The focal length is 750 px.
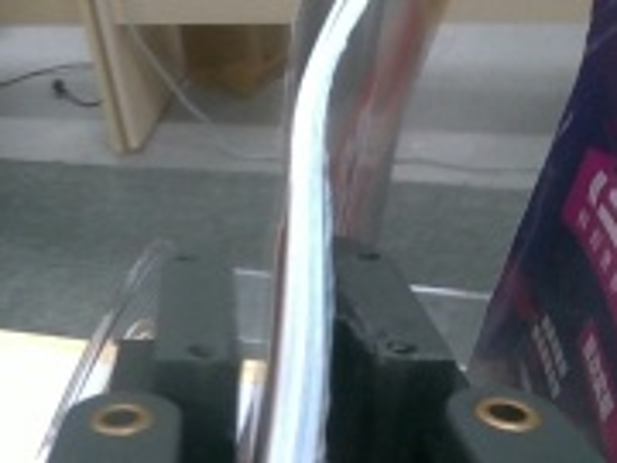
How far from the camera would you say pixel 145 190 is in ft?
5.39

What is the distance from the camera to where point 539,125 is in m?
1.82

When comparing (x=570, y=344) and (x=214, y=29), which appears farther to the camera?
(x=214, y=29)

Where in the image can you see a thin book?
(334,180)

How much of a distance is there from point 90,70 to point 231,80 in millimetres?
442

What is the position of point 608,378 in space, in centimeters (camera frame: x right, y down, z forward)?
(6.8, 3.4, 18.3)

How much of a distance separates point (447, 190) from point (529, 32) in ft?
2.60

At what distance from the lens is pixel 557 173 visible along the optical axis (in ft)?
0.74

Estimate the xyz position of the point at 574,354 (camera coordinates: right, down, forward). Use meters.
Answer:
(0.068, 0.032, 0.205)

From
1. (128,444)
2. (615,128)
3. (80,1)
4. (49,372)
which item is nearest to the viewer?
(128,444)

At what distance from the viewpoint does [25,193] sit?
5.430 feet

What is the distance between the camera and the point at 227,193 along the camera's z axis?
1.63 metres

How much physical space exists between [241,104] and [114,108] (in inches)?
14.14

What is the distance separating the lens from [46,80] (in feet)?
6.82

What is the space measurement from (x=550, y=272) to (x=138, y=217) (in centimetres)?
141.0

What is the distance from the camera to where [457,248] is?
149.2cm

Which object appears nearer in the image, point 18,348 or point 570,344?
point 570,344

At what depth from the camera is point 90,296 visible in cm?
138.5
